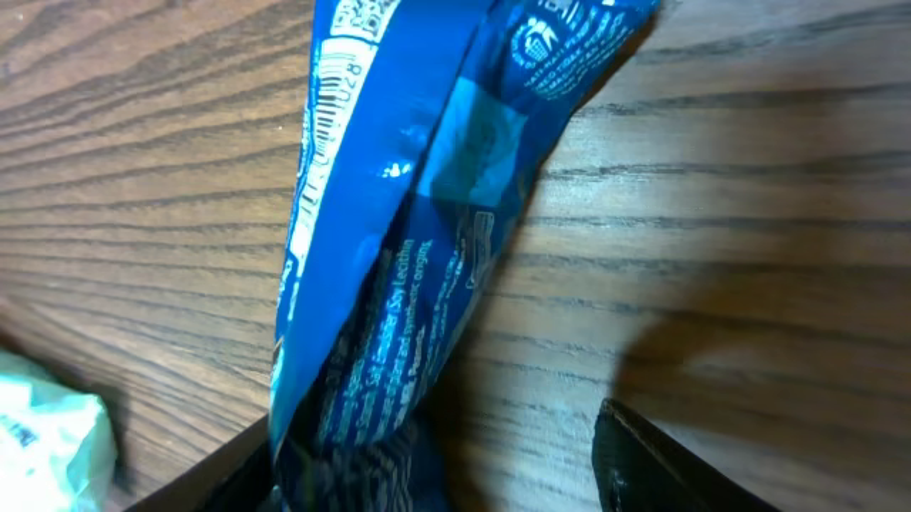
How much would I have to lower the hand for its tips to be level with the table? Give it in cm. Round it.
roughly 2 cm

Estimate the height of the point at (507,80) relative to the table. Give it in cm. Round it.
roughly 2 cm

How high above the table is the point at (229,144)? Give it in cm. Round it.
roughly 0 cm

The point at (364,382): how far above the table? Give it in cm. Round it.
roughly 4 cm

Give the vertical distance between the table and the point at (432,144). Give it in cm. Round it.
roughly 3 cm

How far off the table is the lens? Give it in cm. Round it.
roughly 9 cm

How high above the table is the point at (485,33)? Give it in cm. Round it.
roughly 3 cm

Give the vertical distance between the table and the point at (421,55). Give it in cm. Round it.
roughly 3 cm

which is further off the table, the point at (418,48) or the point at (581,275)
the point at (418,48)

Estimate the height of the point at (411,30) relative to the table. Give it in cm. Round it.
roughly 3 cm

